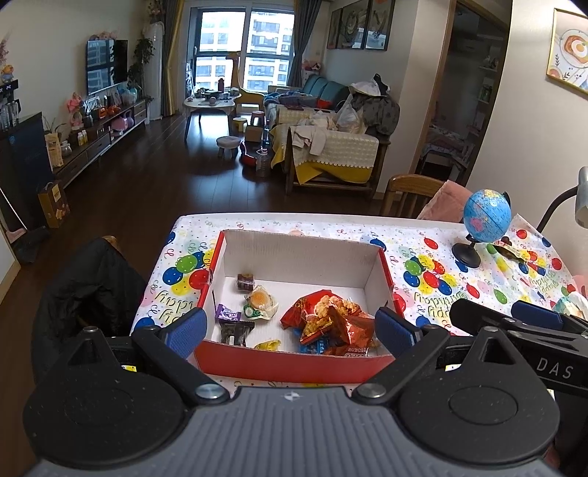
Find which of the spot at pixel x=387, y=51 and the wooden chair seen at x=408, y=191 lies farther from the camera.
spot at pixel x=387, y=51
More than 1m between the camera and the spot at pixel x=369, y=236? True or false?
False.
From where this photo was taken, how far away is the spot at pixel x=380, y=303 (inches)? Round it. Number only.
17
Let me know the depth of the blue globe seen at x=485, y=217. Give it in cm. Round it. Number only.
54
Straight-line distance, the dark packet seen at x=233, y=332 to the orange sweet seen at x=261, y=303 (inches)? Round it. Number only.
3
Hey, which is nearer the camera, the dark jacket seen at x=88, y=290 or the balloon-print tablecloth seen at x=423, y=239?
dark jacket
